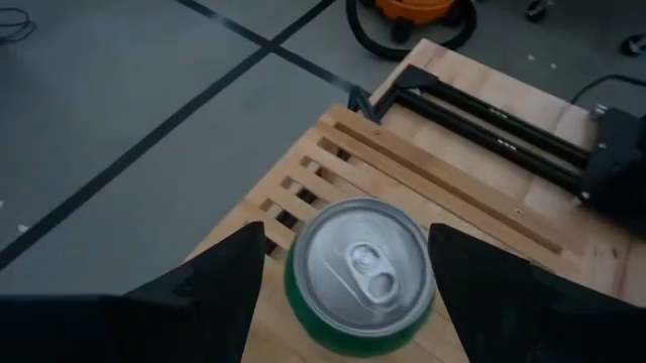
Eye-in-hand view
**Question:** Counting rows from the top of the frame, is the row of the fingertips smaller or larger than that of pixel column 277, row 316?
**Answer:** smaller

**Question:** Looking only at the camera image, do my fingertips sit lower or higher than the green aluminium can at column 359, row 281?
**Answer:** higher

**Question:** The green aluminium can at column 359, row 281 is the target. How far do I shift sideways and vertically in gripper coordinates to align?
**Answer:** 0.003 metres to the right, 0.020 metres down

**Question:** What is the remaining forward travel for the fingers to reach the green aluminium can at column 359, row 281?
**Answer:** 0.006 metres

